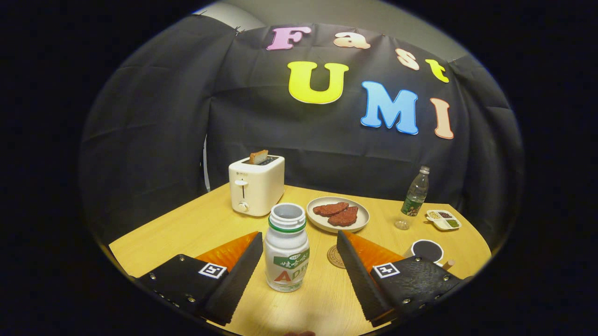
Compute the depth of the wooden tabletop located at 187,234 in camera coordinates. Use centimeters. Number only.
28.9
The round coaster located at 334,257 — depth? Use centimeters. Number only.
29.4
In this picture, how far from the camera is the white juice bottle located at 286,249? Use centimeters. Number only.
14.4
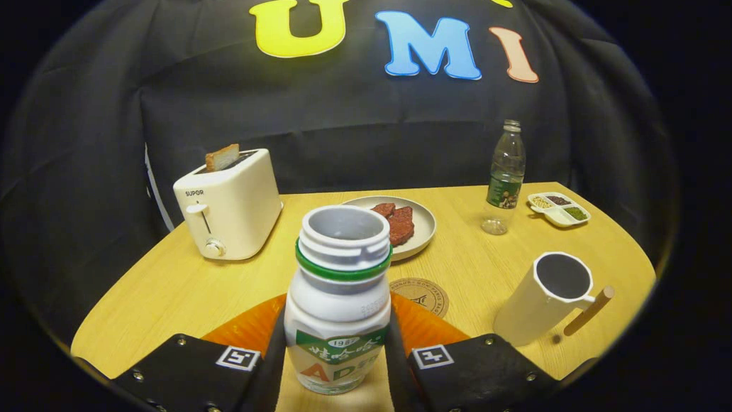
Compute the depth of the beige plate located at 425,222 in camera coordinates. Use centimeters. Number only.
43.9
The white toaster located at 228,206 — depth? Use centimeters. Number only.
28.9
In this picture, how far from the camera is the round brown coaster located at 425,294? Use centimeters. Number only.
29.0
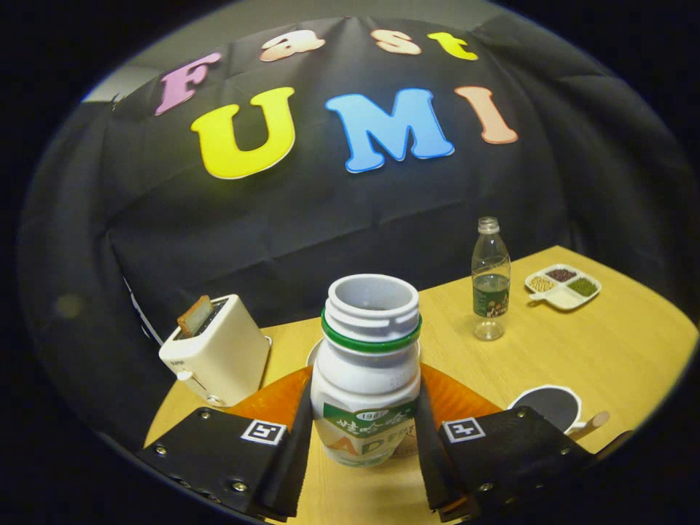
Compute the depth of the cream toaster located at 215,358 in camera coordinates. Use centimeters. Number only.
29.5
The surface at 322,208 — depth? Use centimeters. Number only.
61.8
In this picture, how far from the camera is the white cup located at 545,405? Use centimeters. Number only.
14.4
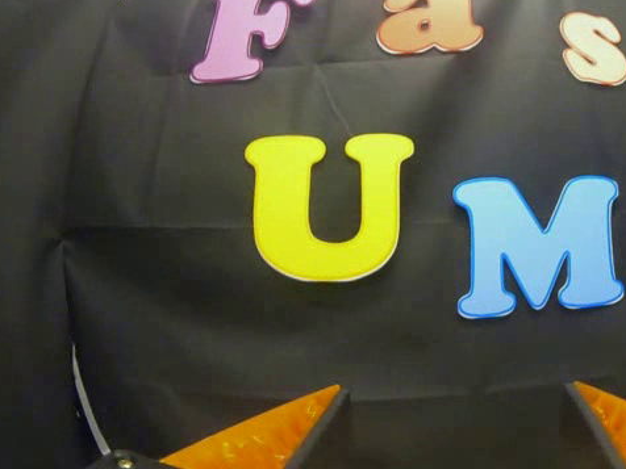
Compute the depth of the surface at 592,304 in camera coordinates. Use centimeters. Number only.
68.0
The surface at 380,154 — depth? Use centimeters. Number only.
77.7
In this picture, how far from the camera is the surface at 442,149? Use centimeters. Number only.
77.5
